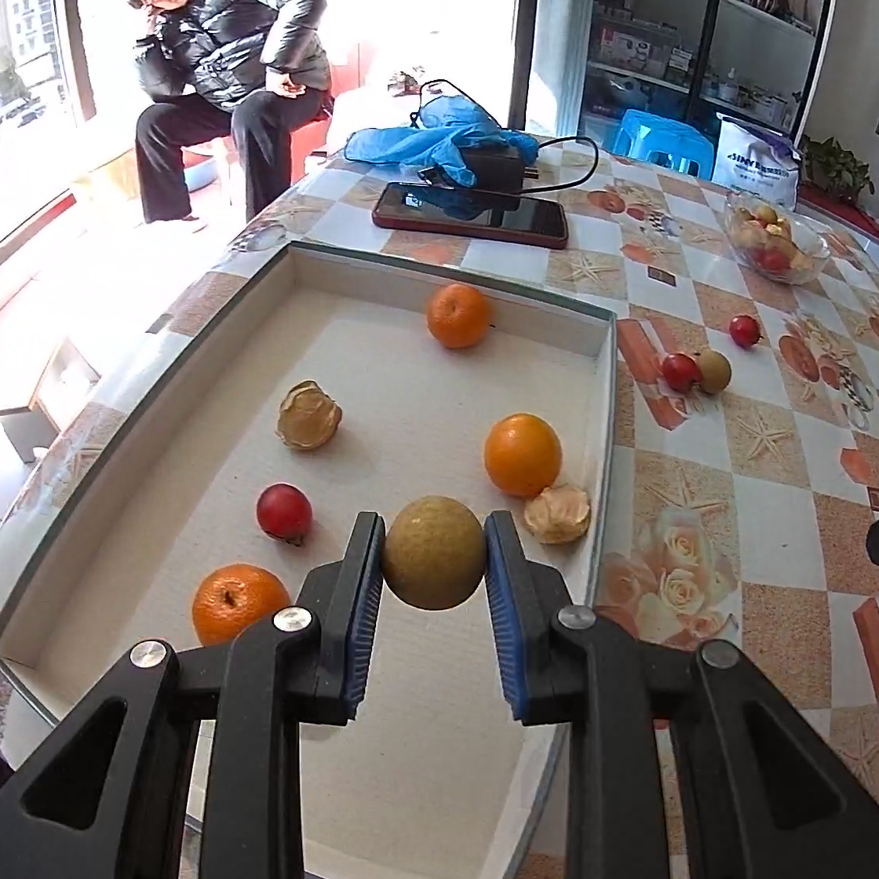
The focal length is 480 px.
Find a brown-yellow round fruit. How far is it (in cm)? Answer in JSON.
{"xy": [436, 548], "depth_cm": 10.3}
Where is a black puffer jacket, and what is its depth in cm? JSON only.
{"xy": [253, 13], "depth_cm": 91.8}
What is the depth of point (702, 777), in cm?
4.4
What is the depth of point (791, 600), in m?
0.18
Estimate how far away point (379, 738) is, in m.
0.14
